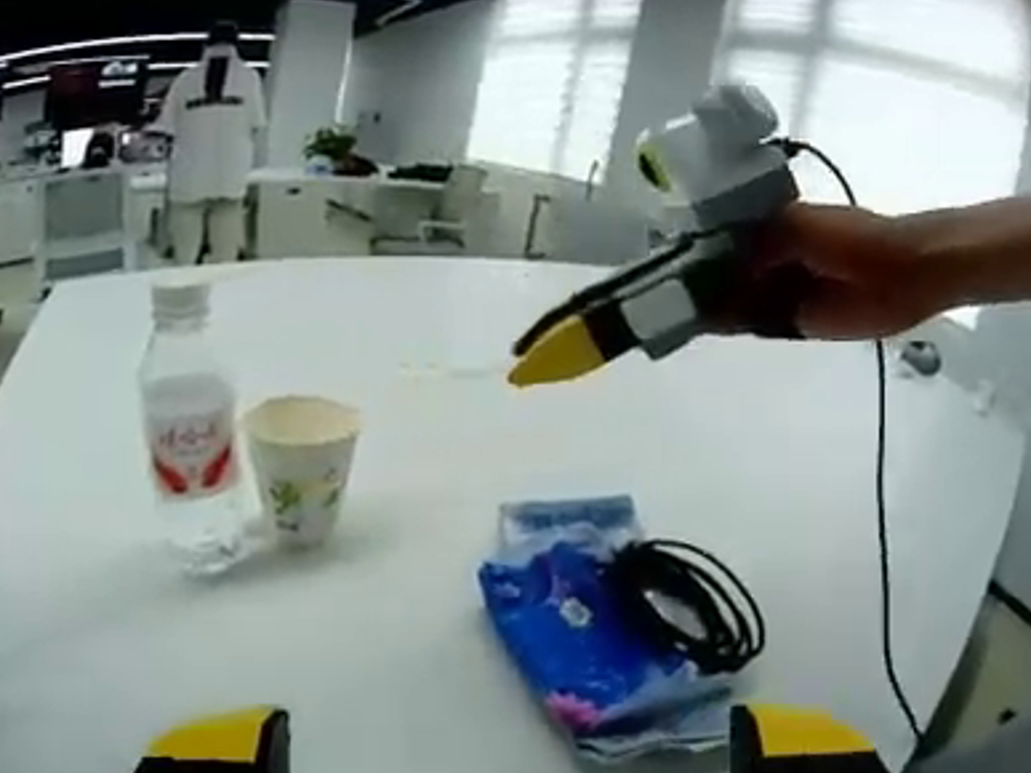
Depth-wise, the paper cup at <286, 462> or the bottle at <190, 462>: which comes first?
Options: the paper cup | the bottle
the bottle
